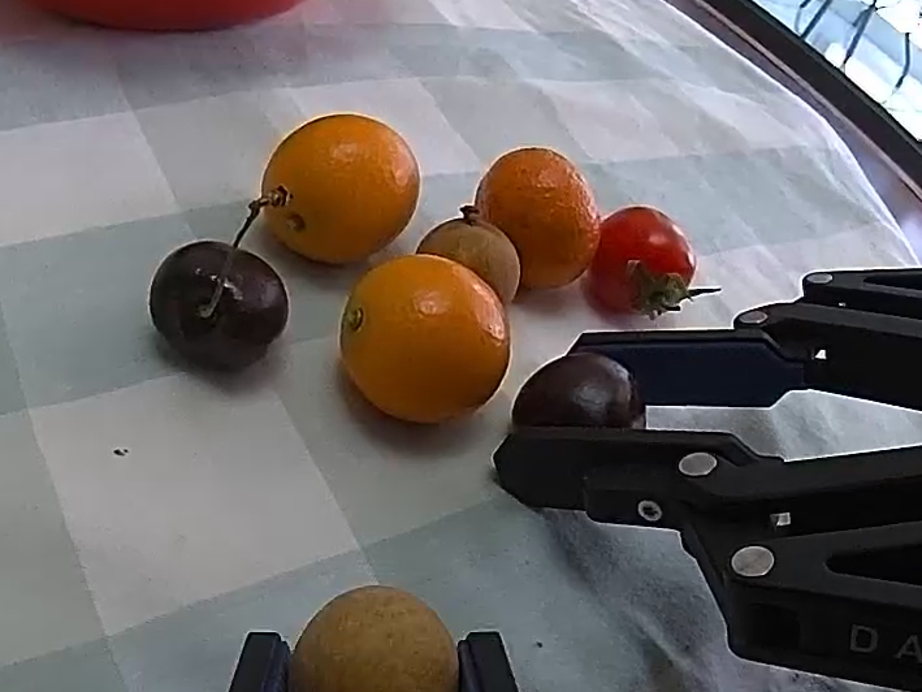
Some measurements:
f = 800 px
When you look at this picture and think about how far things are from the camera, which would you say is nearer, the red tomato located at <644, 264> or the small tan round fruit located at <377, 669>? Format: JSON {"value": "small tan round fruit"}
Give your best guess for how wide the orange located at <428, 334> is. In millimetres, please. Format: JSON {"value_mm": 36}
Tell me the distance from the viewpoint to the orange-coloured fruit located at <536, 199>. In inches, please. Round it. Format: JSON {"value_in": 8}
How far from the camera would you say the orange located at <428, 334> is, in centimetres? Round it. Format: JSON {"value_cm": 16}
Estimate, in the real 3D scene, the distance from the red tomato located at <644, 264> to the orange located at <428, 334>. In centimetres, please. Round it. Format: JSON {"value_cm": 8}
